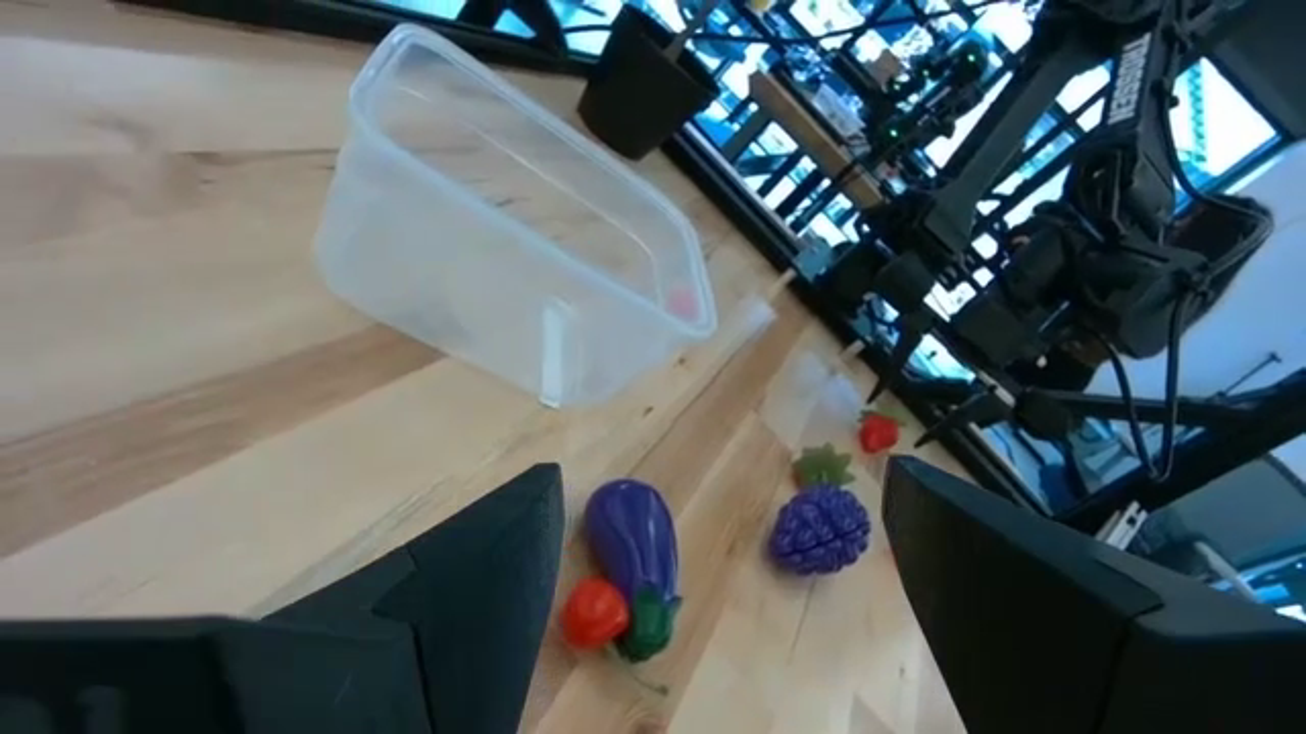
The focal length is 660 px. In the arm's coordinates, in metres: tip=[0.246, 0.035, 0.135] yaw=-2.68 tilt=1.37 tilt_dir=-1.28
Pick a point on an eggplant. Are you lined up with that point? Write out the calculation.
Eggplant: at (627, 516)
Spot straight below the gripper: below the picture
Gap right in the picture ≈ 0.068 m
Gap up in the picture ≈ 0.115 m
Picture right, in the arm's axes = (cos(yaw), sin(yaw)) = (cos(-2.68), sin(-2.68)) = (-0.895, -0.445)
Picture up, in the arm's axes = (-sin(yaw), cos(yaw)) = (0.445, -0.895)
Move = gap right * picture right + gap up * picture up = 0.068 * (-0.895, -0.445) + 0.115 * (0.445, -0.895) = (-0.010, -0.133) m
Goal = tip + move = (0.246, 0.035) + (-0.010, -0.133) = (0.236, -0.098) m
Distance to move = sqrt((-0.010)^2 + (-0.133)^2) = 0.133 m
Lined up (within 0.02 m)? 0.133 >= 0.02, so no
